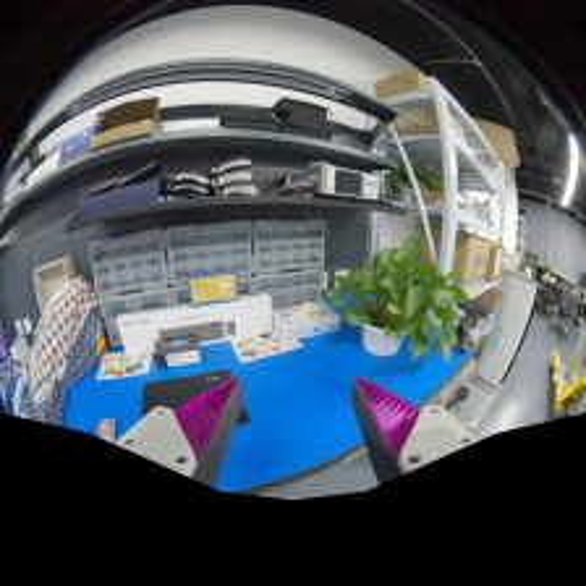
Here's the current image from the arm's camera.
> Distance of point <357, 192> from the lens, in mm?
approximately 663 mm
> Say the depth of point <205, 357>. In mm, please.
approximately 657 mm
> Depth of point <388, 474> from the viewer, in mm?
approximately 63 mm
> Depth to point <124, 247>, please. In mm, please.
approximately 569 mm
